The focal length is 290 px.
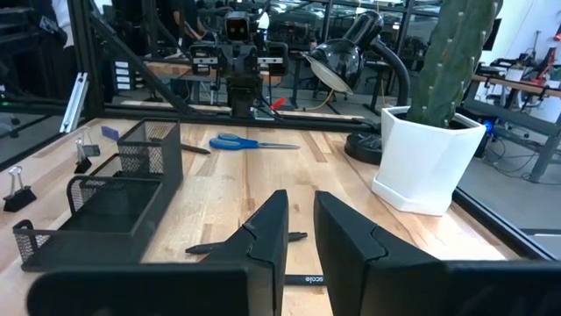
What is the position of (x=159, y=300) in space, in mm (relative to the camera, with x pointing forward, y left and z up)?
(37, 15, -19)

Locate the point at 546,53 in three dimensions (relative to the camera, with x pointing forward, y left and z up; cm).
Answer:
(302.6, -286.1, 109.3)

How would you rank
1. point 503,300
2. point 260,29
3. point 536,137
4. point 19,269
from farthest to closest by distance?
point 536,137 → point 260,29 → point 19,269 → point 503,300

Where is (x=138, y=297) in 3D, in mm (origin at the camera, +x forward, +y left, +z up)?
(36, 18, -18)

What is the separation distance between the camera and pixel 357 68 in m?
0.56

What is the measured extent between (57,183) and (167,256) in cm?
23.9

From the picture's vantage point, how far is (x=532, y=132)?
2917 millimetres

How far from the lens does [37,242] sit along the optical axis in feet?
0.87

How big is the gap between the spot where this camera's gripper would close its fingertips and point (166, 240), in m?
0.27

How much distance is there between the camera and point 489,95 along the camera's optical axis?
128.58 inches

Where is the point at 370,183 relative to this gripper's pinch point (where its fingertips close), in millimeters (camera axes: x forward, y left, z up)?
(400, -152, -32)

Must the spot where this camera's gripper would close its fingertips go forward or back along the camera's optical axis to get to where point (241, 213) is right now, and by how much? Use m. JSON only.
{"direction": "forward", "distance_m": 0.283}

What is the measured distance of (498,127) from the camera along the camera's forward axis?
3.00 meters

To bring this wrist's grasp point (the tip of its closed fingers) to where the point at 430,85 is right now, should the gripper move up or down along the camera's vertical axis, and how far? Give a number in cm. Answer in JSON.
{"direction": "up", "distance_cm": 11.4}

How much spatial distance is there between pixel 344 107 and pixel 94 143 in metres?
3.79

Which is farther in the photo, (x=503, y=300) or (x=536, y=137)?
(x=536, y=137)

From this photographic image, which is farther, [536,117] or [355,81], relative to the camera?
[536,117]

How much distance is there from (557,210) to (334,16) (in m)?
3.68

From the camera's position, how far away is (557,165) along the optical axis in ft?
9.31

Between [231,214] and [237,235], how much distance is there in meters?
0.33

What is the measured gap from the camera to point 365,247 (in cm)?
6.4

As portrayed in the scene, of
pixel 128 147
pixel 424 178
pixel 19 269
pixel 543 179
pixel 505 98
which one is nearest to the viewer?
pixel 19 269

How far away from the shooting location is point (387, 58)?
55.4cm

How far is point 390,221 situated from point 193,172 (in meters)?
0.32

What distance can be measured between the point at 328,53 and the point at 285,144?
21.3 cm

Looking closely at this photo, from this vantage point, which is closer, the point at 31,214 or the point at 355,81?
the point at 31,214

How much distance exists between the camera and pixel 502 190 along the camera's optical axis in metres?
2.29
